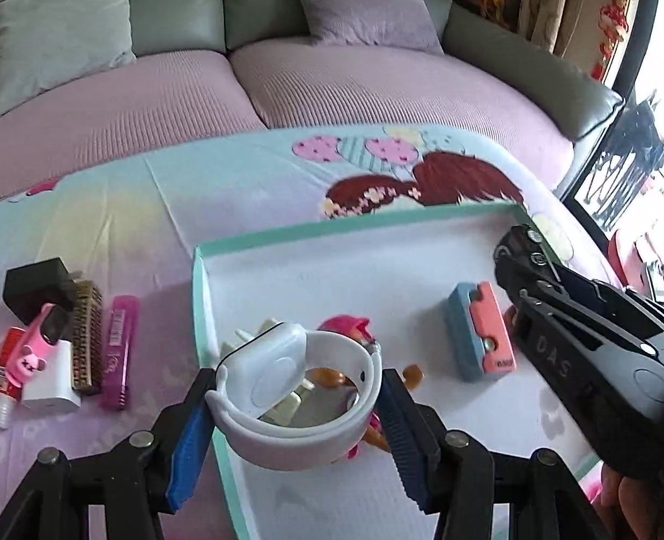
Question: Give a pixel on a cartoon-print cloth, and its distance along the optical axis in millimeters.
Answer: 125,202, 262 mm

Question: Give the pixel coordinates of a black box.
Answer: 36,288

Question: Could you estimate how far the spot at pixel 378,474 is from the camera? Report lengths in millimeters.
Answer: About 161 mm from the camera.

